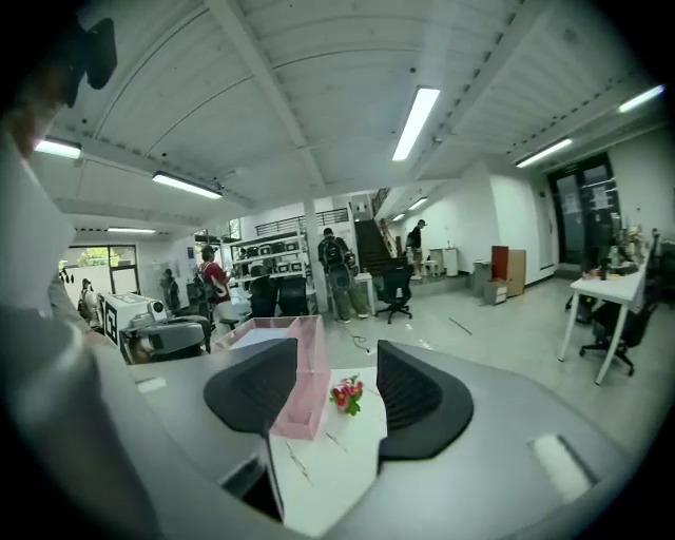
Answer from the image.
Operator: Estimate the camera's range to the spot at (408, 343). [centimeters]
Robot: 183.9 centimeters or so.
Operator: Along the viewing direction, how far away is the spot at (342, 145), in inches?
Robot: About 81.4 inches.
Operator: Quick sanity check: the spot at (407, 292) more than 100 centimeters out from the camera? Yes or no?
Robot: Yes
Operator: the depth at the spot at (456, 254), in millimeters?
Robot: Roughly 3499 millimeters from the viewpoint.
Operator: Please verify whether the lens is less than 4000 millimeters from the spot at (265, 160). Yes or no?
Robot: Yes
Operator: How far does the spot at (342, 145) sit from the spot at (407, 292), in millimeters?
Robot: It's about 2521 millimeters.
